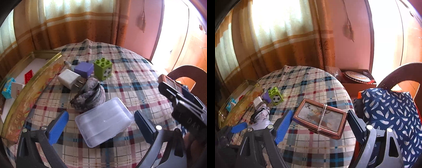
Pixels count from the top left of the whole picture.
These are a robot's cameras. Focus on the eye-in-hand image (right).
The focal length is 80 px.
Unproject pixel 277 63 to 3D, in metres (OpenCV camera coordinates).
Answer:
(-0.392, -0.237, 0.635)

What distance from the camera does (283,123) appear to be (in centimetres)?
7.8

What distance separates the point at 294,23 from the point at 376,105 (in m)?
0.743

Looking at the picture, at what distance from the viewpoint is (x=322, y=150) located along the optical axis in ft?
0.322

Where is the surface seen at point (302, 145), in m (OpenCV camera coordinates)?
(-0.030, 0.098, 0.111)

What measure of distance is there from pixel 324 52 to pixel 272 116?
534 mm

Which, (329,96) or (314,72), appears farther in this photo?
(314,72)

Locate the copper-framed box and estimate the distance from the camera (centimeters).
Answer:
(320, 119), 10.0 centimeters

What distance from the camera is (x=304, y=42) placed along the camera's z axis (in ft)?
1.858

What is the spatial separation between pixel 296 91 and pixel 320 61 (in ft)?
1.414

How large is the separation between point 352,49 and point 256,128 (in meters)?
0.882

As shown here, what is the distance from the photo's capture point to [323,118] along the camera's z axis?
10.1 cm

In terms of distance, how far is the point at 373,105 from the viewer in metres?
0.224

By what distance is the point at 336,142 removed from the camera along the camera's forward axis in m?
0.106

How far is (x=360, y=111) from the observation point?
269 millimetres

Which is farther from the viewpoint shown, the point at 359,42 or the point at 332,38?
the point at 359,42

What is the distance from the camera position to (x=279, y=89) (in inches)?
10.75

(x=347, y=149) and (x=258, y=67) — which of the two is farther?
(x=258, y=67)
